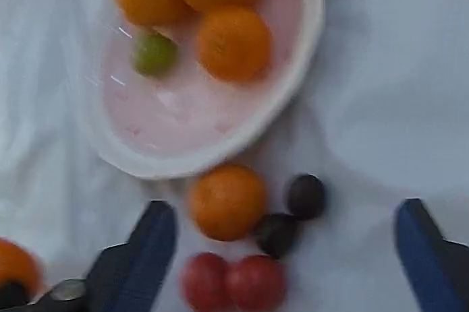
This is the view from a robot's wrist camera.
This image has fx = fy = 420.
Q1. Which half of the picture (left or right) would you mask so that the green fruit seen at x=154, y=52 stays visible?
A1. right

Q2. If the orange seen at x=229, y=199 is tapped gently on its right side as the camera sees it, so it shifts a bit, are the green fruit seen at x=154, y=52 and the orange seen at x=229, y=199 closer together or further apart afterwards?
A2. closer together

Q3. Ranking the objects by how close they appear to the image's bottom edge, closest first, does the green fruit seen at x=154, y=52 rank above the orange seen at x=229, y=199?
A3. no

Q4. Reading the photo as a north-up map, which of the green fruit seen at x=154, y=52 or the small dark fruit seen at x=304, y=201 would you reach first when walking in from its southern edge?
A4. the small dark fruit

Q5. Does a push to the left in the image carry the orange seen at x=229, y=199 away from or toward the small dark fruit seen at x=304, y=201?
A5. away from

